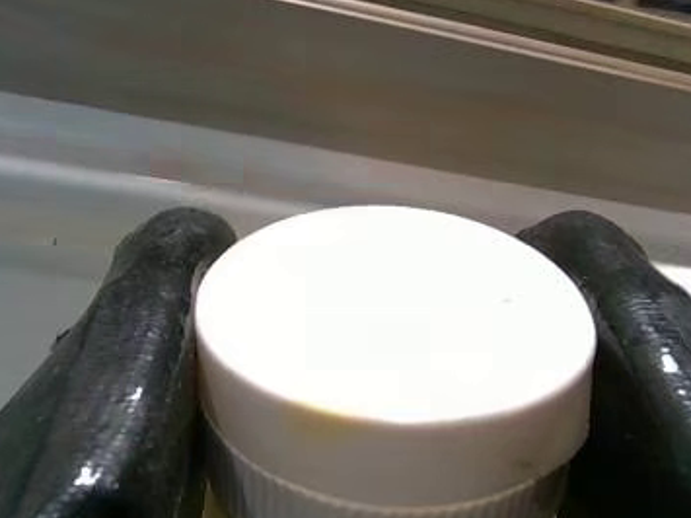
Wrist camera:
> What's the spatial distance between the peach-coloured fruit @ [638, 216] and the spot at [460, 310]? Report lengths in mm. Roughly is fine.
Not in frame.
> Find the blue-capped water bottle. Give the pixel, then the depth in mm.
Not in the image.
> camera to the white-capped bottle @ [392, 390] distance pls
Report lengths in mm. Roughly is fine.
63
